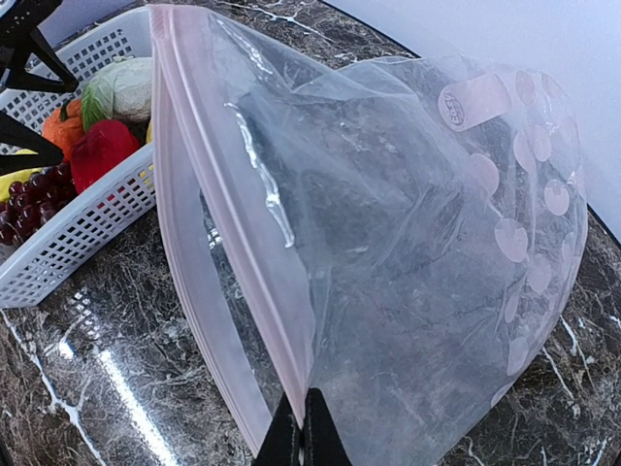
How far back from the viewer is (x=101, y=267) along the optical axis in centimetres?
28.6

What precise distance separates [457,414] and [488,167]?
26.4cm

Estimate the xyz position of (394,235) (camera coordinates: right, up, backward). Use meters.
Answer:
(0.086, -0.002, -0.302)

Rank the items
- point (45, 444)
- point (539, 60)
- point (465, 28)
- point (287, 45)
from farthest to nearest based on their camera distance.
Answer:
point (287, 45), point (465, 28), point (539, 60), point (45, 444)

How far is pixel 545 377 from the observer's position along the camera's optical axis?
238 mm

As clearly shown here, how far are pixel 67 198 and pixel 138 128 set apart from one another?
10.6 centimetres

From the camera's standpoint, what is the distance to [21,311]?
26.1 centimetres

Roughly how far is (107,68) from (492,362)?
1.611ft

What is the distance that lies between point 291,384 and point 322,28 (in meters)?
0.519

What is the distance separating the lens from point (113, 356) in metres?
0.249

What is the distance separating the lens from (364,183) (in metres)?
0.320

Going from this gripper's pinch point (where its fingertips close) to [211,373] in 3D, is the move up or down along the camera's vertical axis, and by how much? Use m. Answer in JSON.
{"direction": "down", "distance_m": 0.061}

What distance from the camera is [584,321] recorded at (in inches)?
10.17

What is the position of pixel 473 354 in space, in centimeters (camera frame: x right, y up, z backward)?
(15.0, -10.6, -25.1)

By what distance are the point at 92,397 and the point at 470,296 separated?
1.165 ft

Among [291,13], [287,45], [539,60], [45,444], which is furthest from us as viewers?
[291,13]

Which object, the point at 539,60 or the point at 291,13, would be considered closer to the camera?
the point at 539,60

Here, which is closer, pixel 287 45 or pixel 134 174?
pixel 134 174

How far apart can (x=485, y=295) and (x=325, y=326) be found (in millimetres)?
154

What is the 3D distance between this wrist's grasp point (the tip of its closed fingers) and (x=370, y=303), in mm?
190

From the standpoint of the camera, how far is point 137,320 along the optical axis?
0.265 metres

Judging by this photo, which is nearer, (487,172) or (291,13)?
(487,172)

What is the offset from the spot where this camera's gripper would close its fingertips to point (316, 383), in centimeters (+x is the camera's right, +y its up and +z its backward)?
(1.2, -6.6, -14.9)

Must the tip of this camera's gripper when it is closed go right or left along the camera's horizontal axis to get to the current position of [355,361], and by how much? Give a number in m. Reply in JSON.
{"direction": "right", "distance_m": 0.043}

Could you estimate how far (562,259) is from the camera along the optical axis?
291mm

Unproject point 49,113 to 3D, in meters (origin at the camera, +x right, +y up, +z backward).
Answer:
(-0.318, 0.152, -0.318)

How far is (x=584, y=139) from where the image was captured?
11.87 inches
